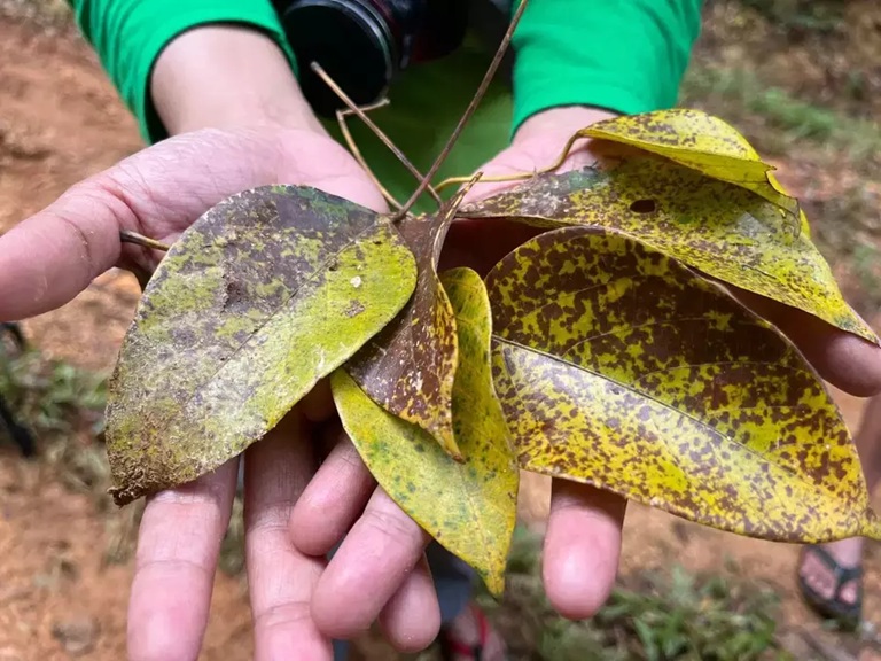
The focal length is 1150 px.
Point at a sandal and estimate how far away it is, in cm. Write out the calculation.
Pixel: (835, 600)
Edges: (808, 545), (855, 628)
Apparent size = sqrt((855 - 808)^2 + (628 - 545)^2) = 95 px
Physical size: about 15.0 cm
Depth = focal length * physical size / apparent size = 1150 * 15.0 / 95 = 181.6 cm
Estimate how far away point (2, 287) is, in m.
0.907
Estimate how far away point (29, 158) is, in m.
2.477
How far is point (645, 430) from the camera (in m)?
0.946
